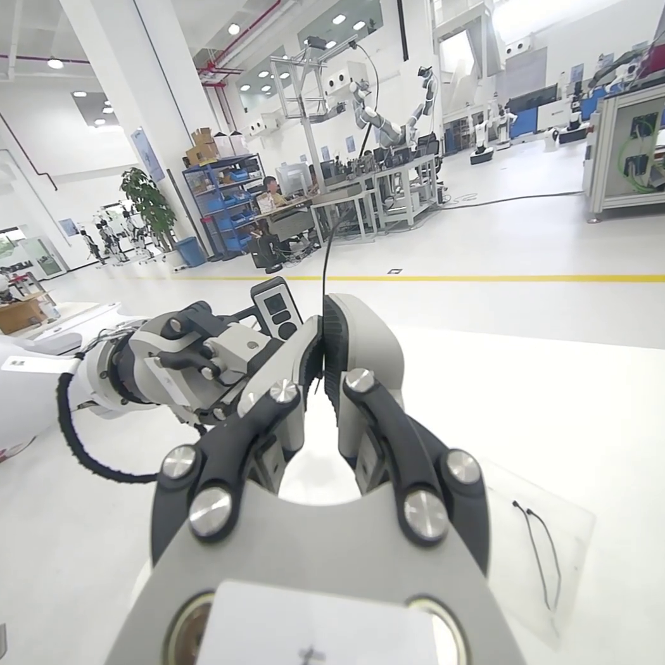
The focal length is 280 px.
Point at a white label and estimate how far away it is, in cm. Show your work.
Pixel: (258, 626)
Opposite edges: (208, 624), (432, 624)
Apparent size = 432 − 208 = 224 px
Actual size ≈ 3.5 cm
Distance = focal length × actual size / apparent size = 280 × 3.5 / 224 = 4.4 cm
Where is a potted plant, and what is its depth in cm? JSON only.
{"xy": [140, 189], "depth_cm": 468.7}
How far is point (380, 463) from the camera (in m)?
0.07
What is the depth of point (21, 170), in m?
5.34
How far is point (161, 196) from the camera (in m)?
4.74
